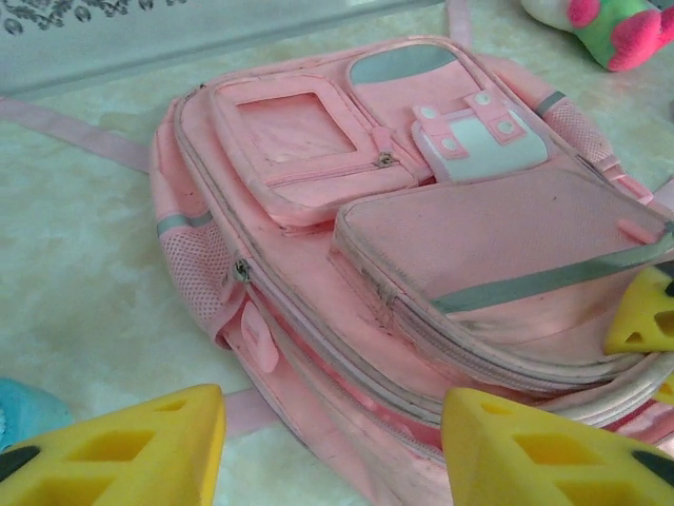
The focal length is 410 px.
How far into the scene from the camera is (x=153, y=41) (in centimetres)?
44.7

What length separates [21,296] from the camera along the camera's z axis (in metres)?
0.30

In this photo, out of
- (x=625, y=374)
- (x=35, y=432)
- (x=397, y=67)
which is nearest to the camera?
(x=625, y=374)

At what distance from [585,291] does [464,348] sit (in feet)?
0.25

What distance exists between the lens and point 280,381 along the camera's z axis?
239mm

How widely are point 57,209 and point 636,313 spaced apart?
1.293ft

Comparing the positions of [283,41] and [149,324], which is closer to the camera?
[149,324]

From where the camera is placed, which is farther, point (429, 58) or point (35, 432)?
point (429, 58)

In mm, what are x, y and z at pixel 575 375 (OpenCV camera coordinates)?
(92, 47, 156)

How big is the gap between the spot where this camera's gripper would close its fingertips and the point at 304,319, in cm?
10.5

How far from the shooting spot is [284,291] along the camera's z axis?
20.8 cm

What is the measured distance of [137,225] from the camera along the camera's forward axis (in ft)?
1.11

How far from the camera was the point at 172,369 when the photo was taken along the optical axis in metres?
0.28

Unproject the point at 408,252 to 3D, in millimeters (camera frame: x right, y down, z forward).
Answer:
(38, 0, 207)

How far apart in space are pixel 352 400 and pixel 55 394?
8.20 inches

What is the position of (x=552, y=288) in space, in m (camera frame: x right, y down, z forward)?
(0.104, 0.017, 0.195)

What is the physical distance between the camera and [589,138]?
0.33 m

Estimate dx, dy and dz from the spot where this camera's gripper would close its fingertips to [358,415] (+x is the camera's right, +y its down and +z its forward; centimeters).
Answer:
(1.0, 4.0, 9.7)

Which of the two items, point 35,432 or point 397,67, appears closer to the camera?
point 35,432

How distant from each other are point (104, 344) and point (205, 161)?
0.15 meters

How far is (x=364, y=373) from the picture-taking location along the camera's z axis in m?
0.18

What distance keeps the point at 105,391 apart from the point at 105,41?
35.6cm

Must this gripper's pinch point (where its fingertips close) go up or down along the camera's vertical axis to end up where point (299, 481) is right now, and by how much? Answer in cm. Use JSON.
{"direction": "down", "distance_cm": 11.0}

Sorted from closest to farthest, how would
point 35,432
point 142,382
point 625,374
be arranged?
point 625,374 → point 35,432 → point 142,382

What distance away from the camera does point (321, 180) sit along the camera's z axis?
0.28 m

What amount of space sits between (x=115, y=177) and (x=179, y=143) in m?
0.10

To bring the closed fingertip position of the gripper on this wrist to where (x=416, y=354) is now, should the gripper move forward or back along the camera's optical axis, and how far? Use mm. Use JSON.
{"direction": "forward", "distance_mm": 91}
